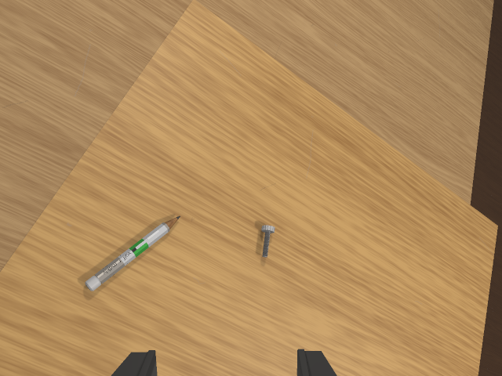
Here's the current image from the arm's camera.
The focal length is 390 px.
the pencil side relative to gripper (left/right): left
the bolt distance (gripper tips) (cm): 21.0
lateral correction for the spot at pixel 354,231: right
L/R offset from the fingertips to the spot at pixel 278,24 (cm; positive means right): 3.8
the pencil axial distance ahead of gripper (cm): 15.2
